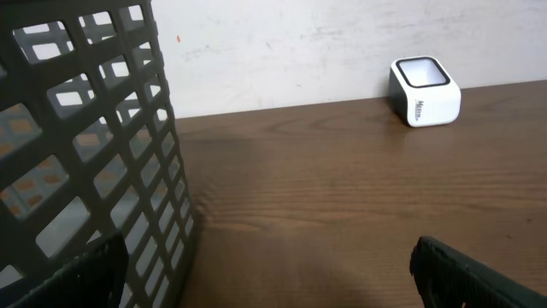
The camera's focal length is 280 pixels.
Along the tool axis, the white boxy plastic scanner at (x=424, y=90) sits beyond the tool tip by 36.6 cm.
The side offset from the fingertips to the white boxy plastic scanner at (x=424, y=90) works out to 23.5 cm right.
